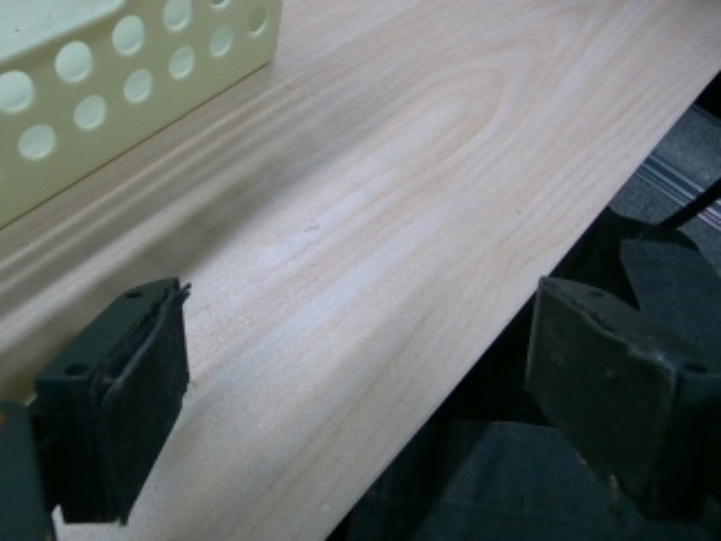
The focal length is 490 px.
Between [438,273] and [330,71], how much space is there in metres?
0.09

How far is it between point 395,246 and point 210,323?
0.191 ft

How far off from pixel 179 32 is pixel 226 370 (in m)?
0.09

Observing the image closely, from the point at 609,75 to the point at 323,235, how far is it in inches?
6.04

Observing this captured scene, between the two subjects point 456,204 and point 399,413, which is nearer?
point 399,413

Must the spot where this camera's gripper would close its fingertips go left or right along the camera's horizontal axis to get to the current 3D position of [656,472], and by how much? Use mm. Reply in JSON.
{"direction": "right", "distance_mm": 40}

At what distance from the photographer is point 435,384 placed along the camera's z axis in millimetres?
129

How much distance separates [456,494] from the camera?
0.665ft

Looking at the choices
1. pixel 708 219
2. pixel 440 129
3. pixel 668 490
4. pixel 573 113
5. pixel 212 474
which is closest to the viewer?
pixel 668 490

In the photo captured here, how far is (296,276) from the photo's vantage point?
13.5 cm

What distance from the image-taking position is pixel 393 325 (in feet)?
0.44

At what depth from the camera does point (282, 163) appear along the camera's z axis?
0.502 feet

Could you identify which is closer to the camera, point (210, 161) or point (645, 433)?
point (645, 433)

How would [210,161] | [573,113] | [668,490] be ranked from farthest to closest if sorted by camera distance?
[573,113], [210,161], [668,490]

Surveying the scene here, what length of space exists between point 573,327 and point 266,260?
0.262 feet

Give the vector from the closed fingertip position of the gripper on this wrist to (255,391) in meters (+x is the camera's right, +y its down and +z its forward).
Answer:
(-0.026, 0.022, 0.003)

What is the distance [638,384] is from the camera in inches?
2.84

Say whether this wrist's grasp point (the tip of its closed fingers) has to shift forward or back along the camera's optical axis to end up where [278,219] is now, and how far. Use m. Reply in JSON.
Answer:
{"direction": "forward", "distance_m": 0.028}

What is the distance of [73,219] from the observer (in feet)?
0.42

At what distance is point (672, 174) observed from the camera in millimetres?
1301

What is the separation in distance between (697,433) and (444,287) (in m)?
0.08

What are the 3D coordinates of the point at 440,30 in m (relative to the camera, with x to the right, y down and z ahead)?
(0.033, -0.099, 0.205)

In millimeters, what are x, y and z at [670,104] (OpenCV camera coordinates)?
(128, -69, 213)

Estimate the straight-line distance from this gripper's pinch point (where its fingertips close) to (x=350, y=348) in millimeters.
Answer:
19

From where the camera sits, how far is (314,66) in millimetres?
178

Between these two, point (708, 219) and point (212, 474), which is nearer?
point (212, 474)

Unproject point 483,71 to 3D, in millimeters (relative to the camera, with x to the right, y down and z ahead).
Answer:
(48, -79, 198)
